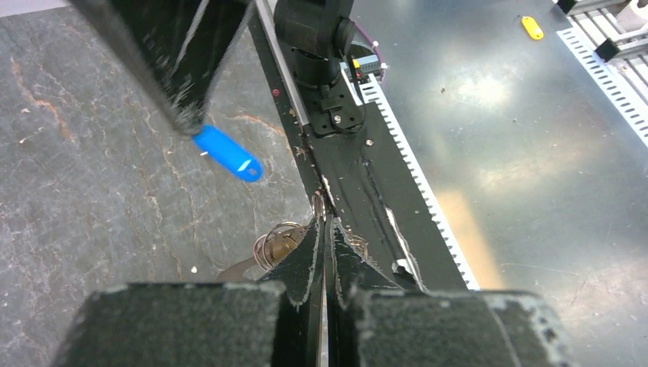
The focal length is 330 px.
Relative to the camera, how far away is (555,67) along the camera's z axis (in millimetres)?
524

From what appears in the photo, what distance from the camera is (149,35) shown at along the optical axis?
13.3 centimetres

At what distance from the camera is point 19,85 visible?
451 millimetres

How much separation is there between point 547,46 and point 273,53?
0.448m

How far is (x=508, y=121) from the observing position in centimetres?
47.8

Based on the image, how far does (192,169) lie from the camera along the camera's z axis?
420mm

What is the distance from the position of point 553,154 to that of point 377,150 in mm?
253

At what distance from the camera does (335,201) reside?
41.5 cm

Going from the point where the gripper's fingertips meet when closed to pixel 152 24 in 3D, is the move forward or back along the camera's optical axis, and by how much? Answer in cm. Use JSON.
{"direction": "back", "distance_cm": 1.8}

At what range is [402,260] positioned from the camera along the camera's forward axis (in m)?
0.390

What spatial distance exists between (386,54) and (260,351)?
1.759 ft

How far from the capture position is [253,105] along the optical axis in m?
0.463

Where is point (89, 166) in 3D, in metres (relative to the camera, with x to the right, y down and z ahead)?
(-0.303, -0.023, 0.413)

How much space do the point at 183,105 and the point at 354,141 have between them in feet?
0.988

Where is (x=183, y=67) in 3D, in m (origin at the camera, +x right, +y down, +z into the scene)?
(-0.068, -0.055, 0.154)

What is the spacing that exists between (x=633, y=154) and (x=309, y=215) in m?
0.474

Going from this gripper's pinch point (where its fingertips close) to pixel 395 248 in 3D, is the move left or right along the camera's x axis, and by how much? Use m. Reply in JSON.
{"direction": "right", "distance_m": 0.081}

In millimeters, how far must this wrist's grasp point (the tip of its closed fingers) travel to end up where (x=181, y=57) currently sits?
101

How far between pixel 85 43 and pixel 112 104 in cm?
12.5

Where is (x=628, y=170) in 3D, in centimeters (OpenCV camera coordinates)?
(42.1, -1.9, 46.0)

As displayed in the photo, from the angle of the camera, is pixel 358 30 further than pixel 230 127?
Yes

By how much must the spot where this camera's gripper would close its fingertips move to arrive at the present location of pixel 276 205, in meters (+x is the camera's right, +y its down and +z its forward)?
(-0.064, 0.007, 0.260)

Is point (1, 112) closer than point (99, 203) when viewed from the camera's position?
No

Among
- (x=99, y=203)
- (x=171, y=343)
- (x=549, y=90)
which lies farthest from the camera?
(x=549, y=90)

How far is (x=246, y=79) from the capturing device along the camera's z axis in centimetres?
47.9

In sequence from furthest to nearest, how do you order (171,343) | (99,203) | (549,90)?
(549,90) → (99,203) → (171,343)

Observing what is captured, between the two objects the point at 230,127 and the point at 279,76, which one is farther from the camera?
the point at 279,76
